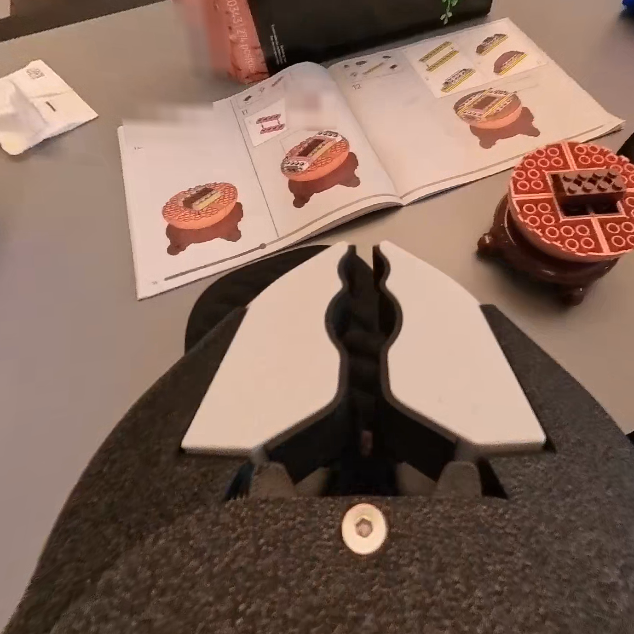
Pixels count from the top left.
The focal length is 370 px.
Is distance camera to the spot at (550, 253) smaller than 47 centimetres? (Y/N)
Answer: Y.
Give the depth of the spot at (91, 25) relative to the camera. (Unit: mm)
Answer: Depth: 399 millimetres.
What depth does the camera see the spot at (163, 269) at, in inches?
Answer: Somewhere near 10.7 inches.
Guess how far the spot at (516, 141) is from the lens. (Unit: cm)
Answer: It's about 26.5 centimetres away.
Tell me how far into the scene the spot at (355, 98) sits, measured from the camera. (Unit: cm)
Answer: It's 30.6 centimetres away.
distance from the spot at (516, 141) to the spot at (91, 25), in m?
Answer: Close to 0.458 metres.
